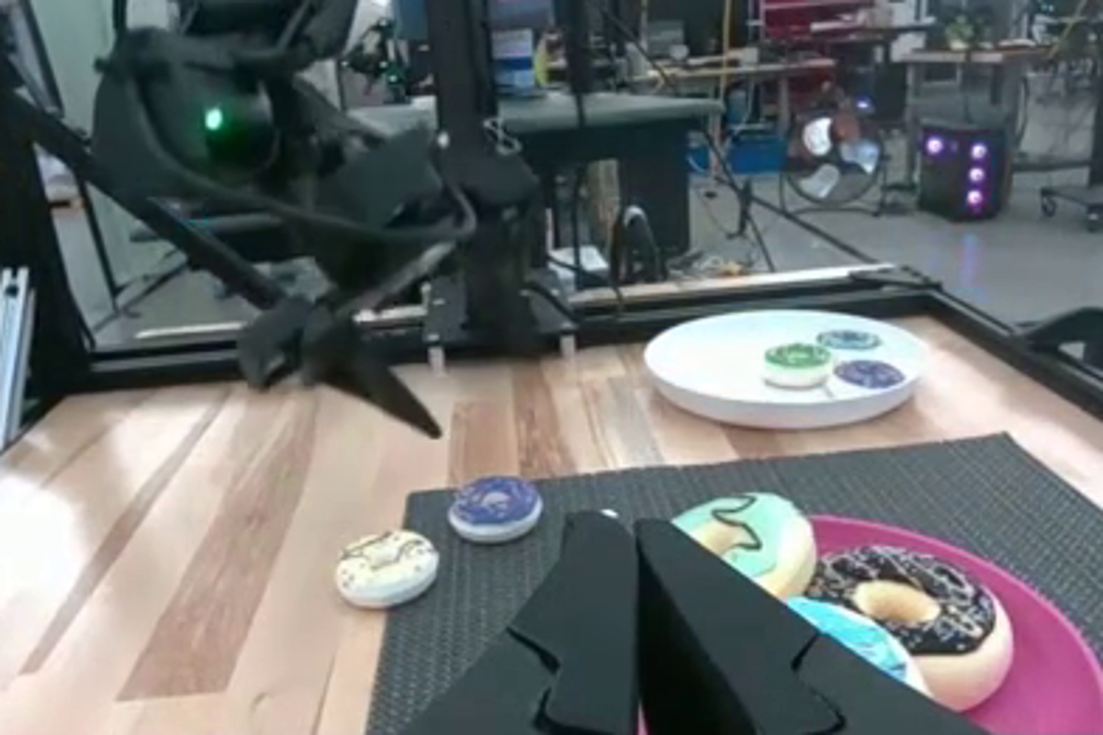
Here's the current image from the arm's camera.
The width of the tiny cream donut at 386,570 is 1.9 inches.
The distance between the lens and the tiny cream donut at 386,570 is 16.9 inches.
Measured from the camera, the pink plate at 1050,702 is 12.3 inches away.
